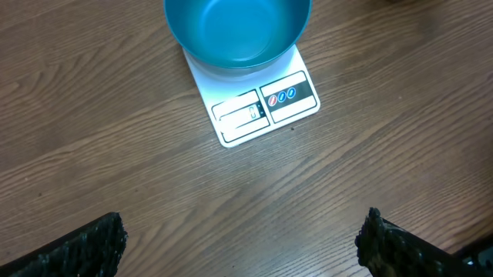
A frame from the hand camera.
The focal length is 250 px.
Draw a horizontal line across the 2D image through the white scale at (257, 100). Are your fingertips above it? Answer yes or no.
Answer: No.
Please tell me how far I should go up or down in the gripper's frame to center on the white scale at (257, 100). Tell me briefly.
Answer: The gripper should go 3.3 centimetres down.
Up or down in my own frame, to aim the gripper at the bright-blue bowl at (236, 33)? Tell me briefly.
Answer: Move the gripper up.
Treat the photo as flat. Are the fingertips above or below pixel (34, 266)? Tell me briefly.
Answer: In the photo, the fingertips are above pixel (34, 266).
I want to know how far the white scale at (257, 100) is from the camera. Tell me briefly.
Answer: That's 35.0 centimetres.
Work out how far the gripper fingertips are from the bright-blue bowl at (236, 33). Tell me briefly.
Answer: Around 30.5 centimetres to the bright-blue bowl.
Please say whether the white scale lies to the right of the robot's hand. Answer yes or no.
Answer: Yes
